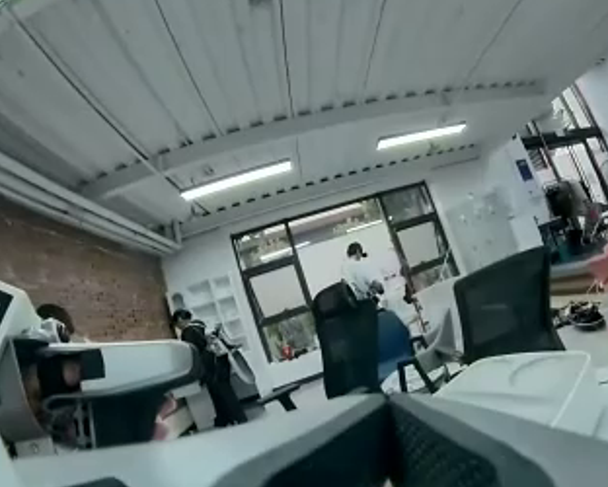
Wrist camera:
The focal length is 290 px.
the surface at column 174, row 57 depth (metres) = 1.85
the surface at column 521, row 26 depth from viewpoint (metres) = 1.83
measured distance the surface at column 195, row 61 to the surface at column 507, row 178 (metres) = 4.35
